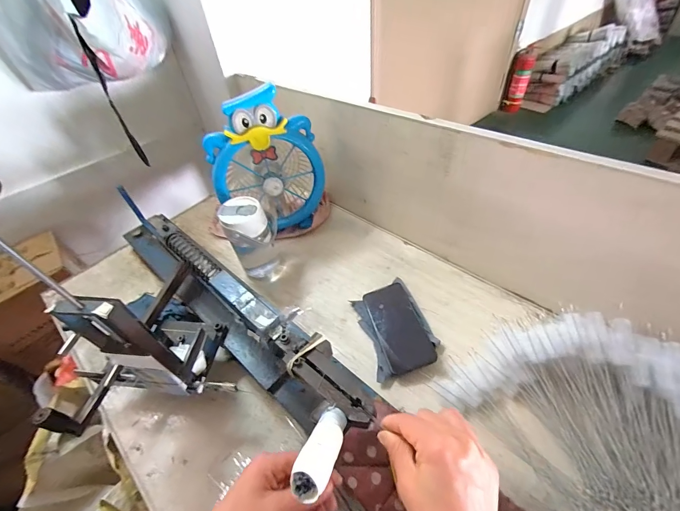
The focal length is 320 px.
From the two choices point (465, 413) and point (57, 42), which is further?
point (57, 42)

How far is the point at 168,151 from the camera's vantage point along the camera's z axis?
40.75 inches

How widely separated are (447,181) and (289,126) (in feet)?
1.04

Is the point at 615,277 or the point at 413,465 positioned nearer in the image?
the point at 413,465

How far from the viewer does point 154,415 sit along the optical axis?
0.50 metres

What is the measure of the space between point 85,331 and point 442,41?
2261 millimetres

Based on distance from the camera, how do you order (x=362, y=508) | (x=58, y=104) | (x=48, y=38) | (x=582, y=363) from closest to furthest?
(x=362, y=508) < (x=582, y=363) < (x=48, y=38) < (x=58, y=104)

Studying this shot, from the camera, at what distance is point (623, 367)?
1.369 feet

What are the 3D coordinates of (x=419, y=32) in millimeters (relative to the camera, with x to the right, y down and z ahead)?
(469, -1307, 1861)

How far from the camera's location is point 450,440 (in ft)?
0.80

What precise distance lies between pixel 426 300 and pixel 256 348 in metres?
0.31

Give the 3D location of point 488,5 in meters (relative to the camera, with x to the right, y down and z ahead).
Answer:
(0.848, -1.430, 1.812)

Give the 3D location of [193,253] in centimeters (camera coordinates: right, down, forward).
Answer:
(-23.3, -0.3, 50.4)

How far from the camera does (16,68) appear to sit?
2.216 feet

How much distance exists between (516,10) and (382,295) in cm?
245.8

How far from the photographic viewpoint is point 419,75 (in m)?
2.04

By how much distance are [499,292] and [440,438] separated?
1.353 ft

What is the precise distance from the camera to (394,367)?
1.632 ft

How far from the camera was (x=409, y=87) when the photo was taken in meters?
2.08

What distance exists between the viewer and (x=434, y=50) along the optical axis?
1.94m

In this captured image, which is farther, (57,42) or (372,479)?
(57,42)

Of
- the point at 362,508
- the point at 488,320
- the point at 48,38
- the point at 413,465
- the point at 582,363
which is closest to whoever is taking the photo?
the point at 413,465

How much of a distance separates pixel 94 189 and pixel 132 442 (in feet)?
3.04
